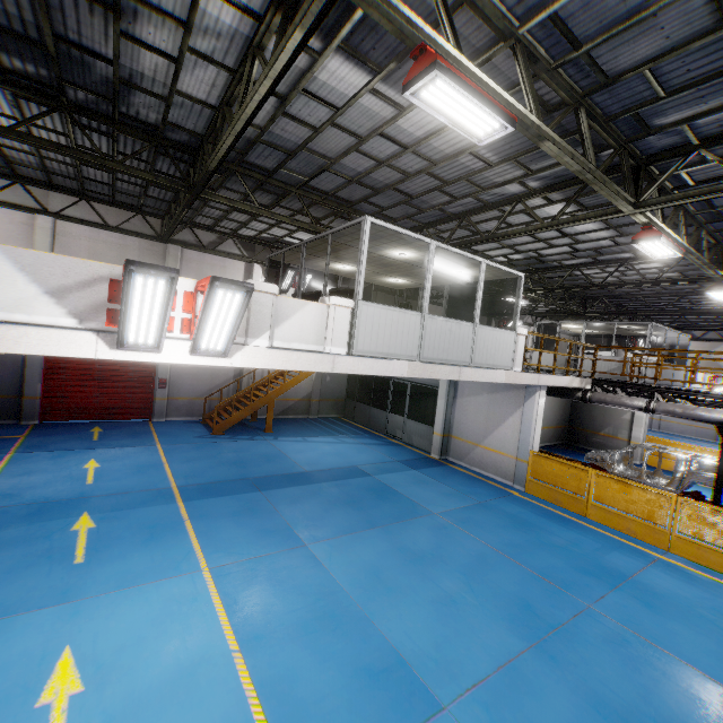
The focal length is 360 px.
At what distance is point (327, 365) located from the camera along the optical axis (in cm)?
749

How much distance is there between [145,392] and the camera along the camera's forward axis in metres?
16.3

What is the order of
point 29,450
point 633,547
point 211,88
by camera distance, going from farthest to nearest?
point 29,450 → point 633,547 → point 211,88

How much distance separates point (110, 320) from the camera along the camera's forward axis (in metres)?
5.39

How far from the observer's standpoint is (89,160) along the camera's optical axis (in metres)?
8.47

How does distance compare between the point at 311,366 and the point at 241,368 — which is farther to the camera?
the point at 241,368

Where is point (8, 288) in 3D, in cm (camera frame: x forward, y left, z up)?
(475, 463, 96)

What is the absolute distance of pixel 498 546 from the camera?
873 centimetres

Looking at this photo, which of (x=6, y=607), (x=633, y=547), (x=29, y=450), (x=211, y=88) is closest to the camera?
(x=6, y=607)

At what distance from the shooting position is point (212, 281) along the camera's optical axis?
4980mm

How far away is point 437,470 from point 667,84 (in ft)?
39.6

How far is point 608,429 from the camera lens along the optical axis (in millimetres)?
20203

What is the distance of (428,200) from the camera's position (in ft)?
37.1

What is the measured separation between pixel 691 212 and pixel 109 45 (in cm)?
1416

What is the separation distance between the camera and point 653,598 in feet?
24.1

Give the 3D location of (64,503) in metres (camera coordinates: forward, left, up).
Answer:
(8.45, 6.93, -3.32)

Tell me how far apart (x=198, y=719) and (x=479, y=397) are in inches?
496

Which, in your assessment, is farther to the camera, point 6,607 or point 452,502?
point 452,502

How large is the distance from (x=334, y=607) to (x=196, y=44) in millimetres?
9807

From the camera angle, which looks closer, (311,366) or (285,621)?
(285,621)

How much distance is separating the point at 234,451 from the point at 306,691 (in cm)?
988

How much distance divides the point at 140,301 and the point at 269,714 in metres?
5.37

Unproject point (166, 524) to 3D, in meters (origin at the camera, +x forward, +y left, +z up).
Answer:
(8.02, 4.33, -3.62)
